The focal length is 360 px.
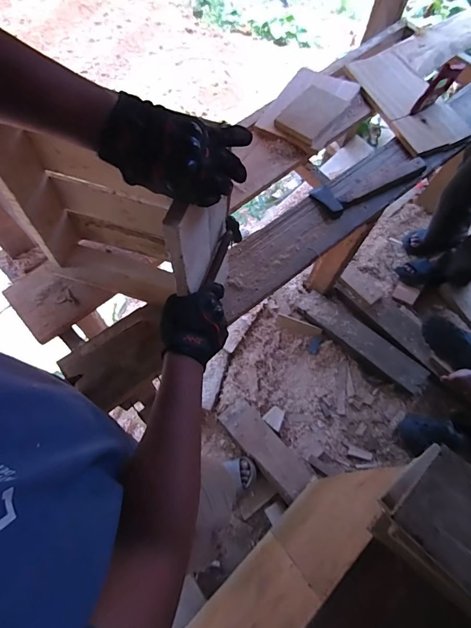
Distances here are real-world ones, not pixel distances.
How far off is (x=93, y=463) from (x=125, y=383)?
37.0cm

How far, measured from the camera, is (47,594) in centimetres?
24.1

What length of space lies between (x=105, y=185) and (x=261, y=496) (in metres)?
1.093

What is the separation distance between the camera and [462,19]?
1.343 m

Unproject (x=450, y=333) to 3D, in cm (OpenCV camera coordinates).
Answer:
(78.2, 7.1, 131.2)

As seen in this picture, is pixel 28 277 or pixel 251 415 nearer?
pixel 28 277

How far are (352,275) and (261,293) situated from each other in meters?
0.795

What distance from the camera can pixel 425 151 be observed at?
102.6cm

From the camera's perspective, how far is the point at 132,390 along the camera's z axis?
746mm

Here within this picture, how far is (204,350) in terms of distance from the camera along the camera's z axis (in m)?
0.521

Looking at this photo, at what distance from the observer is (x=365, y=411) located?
1422 millimetres

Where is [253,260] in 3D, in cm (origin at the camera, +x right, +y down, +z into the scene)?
(4.4, -13.5, 90.5)

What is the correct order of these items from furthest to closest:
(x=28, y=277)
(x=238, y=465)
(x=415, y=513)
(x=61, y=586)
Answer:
(x=238, y=465) → (x=28, y=277) → (x=415, y=513) → (x=61, y=586)

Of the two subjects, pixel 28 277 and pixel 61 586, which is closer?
pixel 61 586

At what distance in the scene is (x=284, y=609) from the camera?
1.549 feet

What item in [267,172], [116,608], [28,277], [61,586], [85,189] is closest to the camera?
[61,586]

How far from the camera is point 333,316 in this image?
1.515 m

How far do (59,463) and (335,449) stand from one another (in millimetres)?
1224

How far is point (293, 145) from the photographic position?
1000 mm

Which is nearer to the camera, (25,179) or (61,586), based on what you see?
(61,586)

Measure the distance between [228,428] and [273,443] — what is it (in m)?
0.170

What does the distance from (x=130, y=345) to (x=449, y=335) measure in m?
1.145

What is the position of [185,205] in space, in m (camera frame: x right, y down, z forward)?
(-0.057, -0.124, 0.412)
